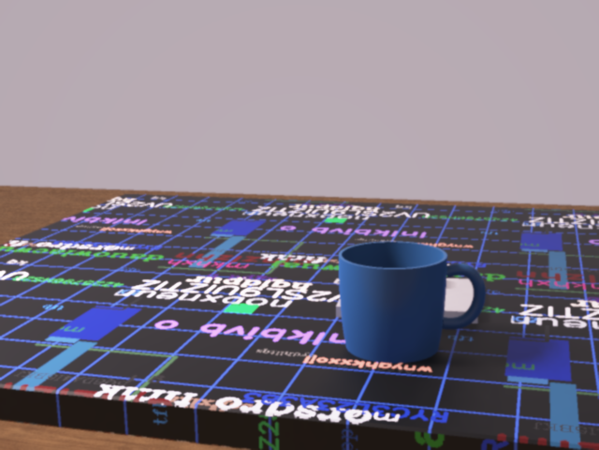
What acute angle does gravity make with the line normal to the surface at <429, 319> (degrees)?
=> 86
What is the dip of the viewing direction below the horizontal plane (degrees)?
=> 13
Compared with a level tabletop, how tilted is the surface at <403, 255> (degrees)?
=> 89
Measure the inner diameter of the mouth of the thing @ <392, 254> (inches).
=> 3.2
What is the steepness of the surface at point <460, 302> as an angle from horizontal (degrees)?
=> 0
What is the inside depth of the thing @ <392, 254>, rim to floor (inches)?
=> 2.9
